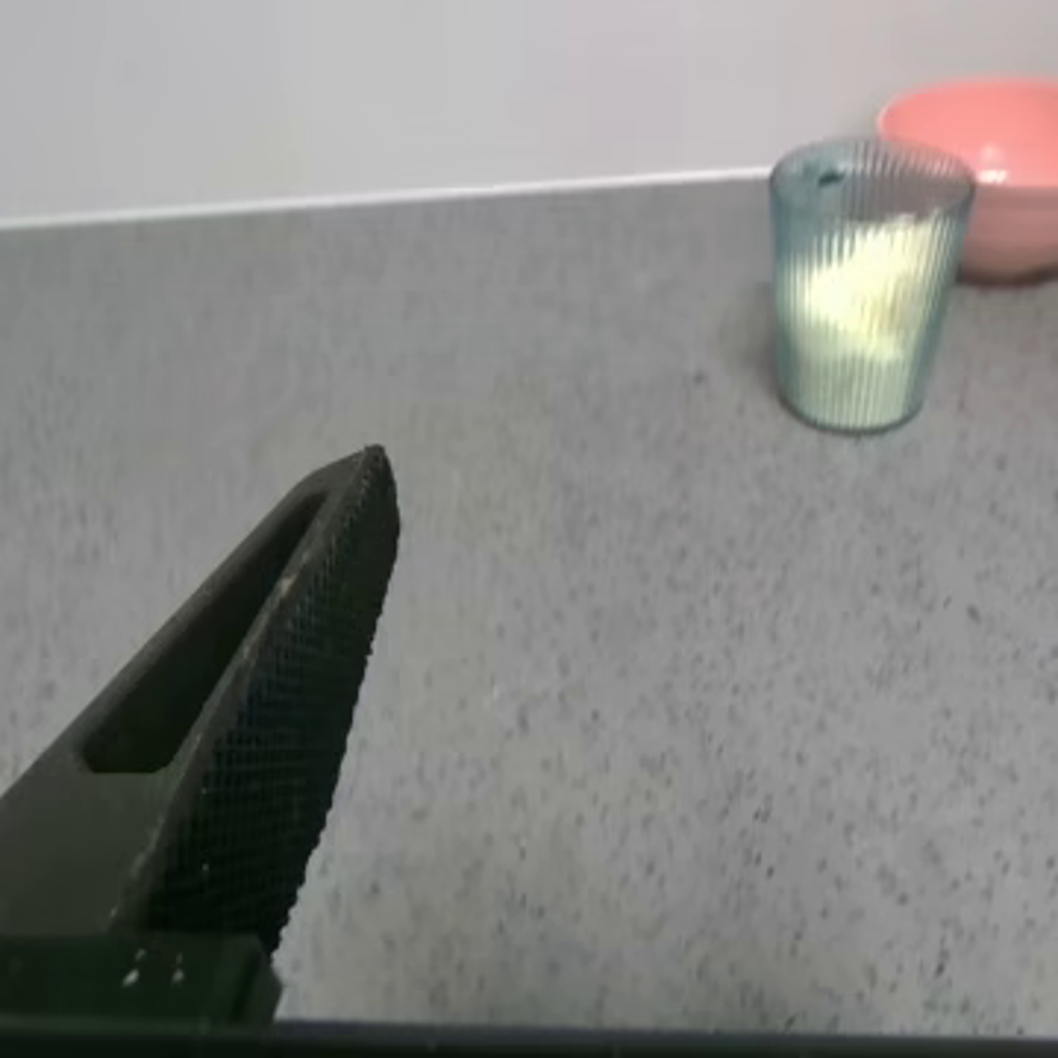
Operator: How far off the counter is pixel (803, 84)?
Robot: It's 5.7 cm up.
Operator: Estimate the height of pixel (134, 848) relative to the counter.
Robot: It's 21.9 cm up.
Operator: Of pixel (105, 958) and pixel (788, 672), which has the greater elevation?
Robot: Pixel (105, 958) is higher.
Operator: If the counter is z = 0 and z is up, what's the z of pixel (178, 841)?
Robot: Its height is 21.7 cm.
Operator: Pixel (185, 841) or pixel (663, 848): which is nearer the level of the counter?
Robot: Pixel (663, 848) is lower.
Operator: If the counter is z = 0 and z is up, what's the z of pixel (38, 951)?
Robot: Its height is 22.1 cm.
